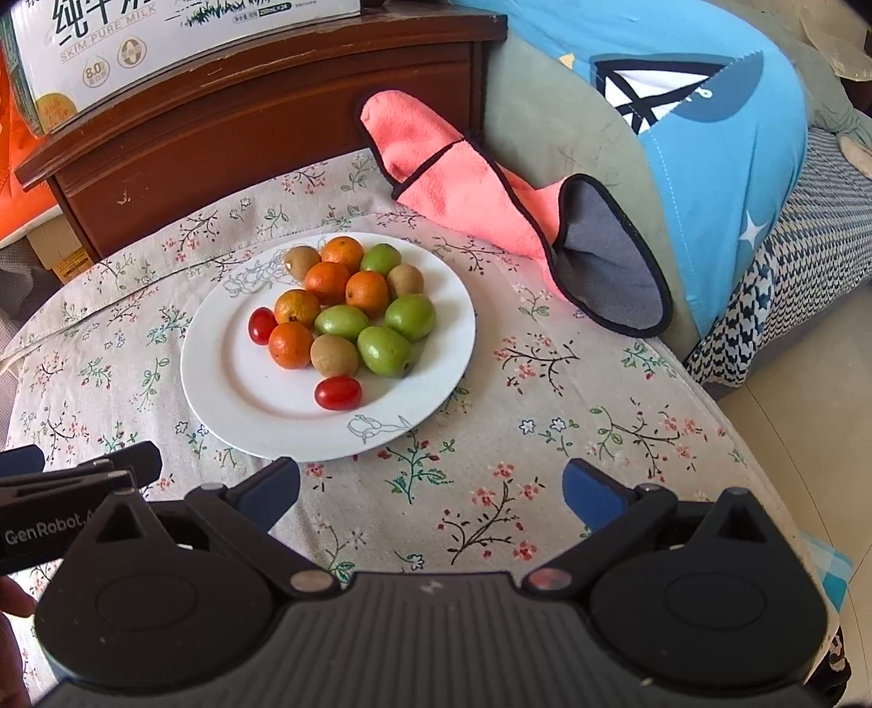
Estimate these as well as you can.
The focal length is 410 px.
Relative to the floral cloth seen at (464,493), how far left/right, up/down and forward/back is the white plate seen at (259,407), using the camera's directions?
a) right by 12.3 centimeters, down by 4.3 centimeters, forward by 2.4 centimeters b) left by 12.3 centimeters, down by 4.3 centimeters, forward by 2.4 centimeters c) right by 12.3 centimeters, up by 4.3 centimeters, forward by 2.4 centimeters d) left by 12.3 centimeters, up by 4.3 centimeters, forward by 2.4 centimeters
d)
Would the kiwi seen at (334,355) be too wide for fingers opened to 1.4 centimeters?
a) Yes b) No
a)
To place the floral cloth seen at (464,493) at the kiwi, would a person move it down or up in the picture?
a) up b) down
a)
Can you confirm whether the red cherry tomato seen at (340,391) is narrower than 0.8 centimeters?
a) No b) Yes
a)
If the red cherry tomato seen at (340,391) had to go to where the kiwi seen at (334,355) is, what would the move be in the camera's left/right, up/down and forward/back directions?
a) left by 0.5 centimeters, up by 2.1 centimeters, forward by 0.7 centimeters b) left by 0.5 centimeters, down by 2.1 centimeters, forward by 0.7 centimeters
a)
